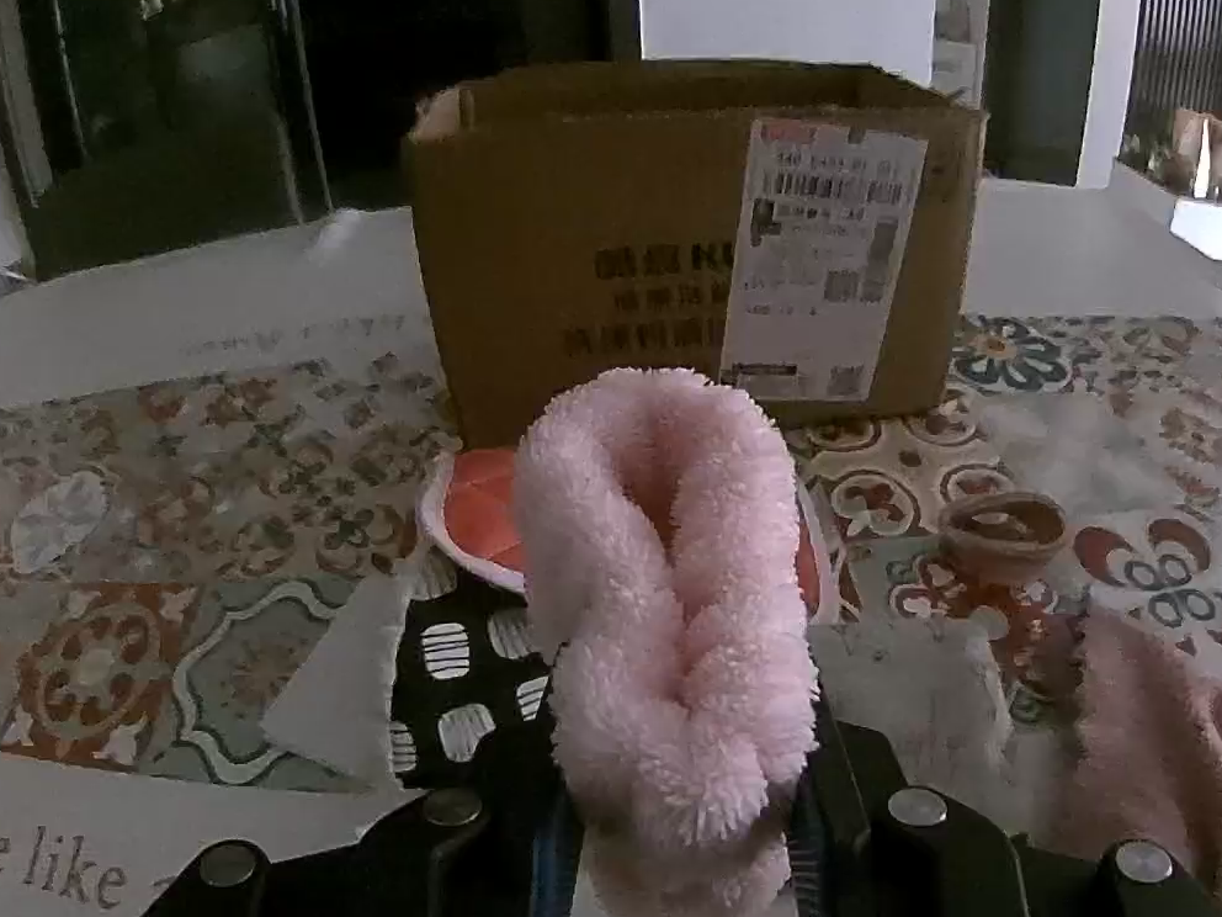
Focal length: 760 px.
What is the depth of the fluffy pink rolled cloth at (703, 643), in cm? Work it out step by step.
Real size ~ 3.4 cm
Edges: (549, 659), (806, 633)
Size in the image = sqrt((806 - 549)**2 + (659 - 633)**2) = 258 px
Distance = focal length * real size / size in the image = 760 * 3.4 / 258 = 10.0 cm
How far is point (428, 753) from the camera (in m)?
0.194
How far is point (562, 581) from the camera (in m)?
0.108
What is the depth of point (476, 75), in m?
1.431
